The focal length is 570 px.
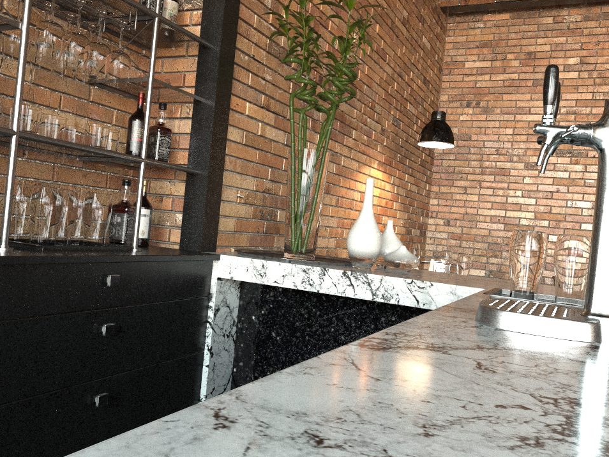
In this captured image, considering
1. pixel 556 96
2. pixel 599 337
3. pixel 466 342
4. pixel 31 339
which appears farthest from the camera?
pixel 31 339

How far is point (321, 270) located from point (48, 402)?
3.50 feet

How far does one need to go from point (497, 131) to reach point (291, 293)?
4.26 metres

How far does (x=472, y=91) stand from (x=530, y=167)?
1.05 m

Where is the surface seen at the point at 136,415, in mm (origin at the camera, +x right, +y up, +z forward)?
(-633, -704, 2138)

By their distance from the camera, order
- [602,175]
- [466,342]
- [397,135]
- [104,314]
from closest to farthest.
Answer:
1. [466,342]
2. [602,175]
3. [104,314]
4. [397,135]

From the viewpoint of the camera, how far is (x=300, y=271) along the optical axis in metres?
2.31

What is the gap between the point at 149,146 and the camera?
2515 millimetres

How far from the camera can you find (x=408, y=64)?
5.13 m

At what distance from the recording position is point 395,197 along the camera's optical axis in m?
5.11

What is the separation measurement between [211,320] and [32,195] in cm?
94

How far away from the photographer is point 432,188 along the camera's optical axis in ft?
20.6

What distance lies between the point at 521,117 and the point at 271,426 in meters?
6.06

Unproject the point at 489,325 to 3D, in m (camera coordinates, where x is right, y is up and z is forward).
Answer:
(0.36, -0.19, 1.10)

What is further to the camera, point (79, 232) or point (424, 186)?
point (424, 186)

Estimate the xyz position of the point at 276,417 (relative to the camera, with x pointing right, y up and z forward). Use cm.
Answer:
(-2, -16, 47)

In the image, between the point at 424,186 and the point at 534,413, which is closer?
the point at 534,413

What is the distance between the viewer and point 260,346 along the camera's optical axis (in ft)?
8.55

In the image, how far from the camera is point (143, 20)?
227 cm

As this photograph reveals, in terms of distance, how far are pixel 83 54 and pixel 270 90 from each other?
1177 millimetres

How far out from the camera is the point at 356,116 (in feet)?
13.4

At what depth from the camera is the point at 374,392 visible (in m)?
0.57
